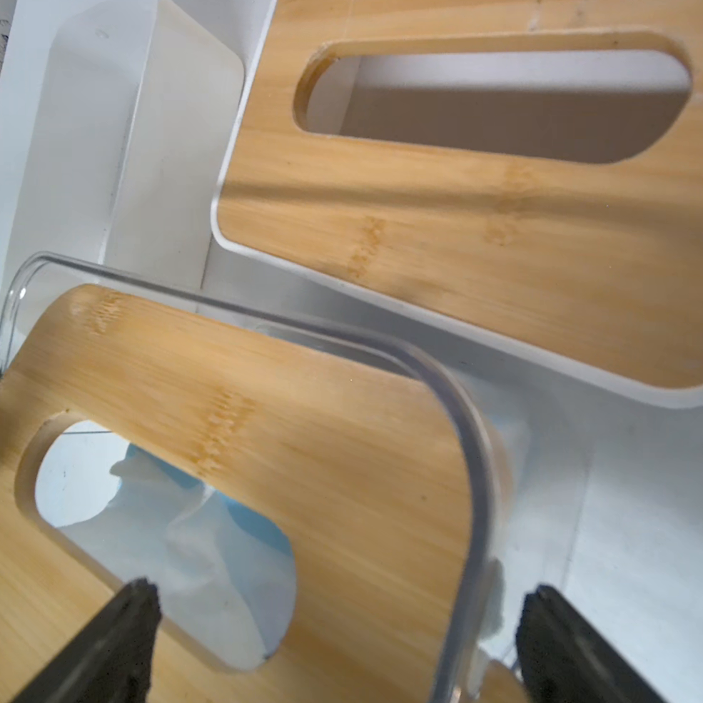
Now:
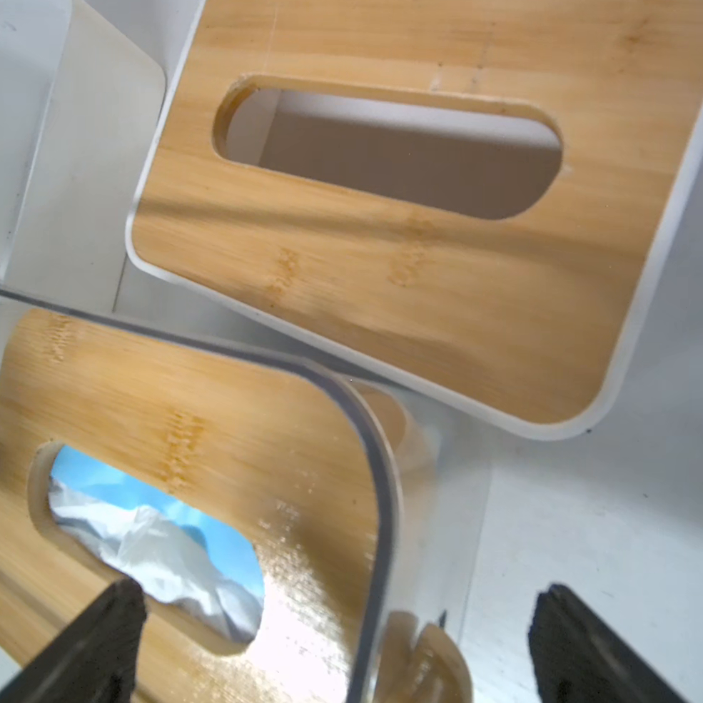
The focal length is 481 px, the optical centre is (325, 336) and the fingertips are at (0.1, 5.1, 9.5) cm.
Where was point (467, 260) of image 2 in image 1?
[576, 210]
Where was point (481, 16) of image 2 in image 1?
out of view
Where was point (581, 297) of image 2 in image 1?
out of view
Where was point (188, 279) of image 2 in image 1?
[271, 255]
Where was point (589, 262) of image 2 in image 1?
out of view
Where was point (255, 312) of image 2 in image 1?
[341, 284]
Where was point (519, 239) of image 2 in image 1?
[640, 181]
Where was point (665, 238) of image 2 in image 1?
out of view
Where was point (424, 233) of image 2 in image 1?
[524, 185]
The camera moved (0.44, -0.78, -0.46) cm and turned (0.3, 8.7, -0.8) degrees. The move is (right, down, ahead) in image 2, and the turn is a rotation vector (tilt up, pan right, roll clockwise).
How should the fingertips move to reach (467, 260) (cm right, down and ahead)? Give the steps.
Match in image 1: (576, 210)
Lens distortion: small, but non-square pixels can throw off triangulation
Estimated depth ≈ 12.6 cm
Right of the camera = (x - centre x) × depth / focal length = (467 - 325) × 12.6 / 481 = 3.7 cm
Down from the camera = (y - centre y) × depth / focal length = (260 - 336) × 12.6 / 481 = -2.0 cm
Offset = (right, down, depth) - fingertips = (3.7, -2.0, 12.6) - (0.1, 5.1, 9.5) = (3.6, -7.1, 3.1) cm
Between the fingers? no
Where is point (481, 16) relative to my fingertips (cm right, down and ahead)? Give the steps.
Match in image 1: out of view, so can't triangulate
Estimated depth ≈ 13.3 cm
Right of the camera ≈ 4.3 cm
Down from the camera ≈ -8.3 cm
Offset = (right, down, depth) - fingertips = (4.3, -8.3, 13.3) - (0.1, 5.1, 9.5) = (4.2, -13.4, 3.8) cm
Between the fingers? no
